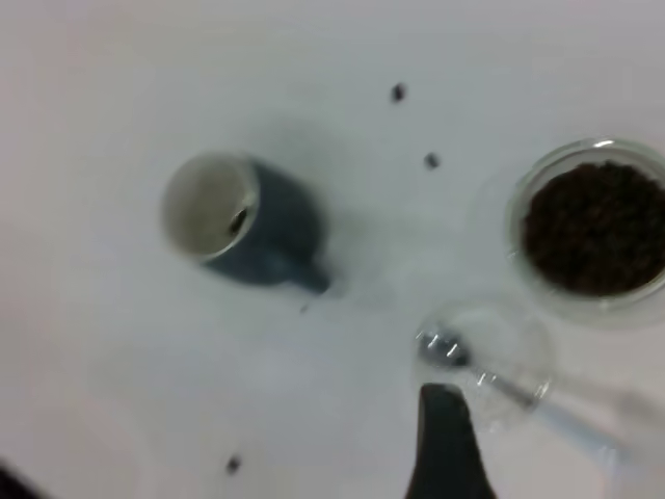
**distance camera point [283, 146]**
50.4 centimetres

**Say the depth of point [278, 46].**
52.5 centimetres

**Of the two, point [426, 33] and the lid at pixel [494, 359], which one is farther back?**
Point [426, 33]

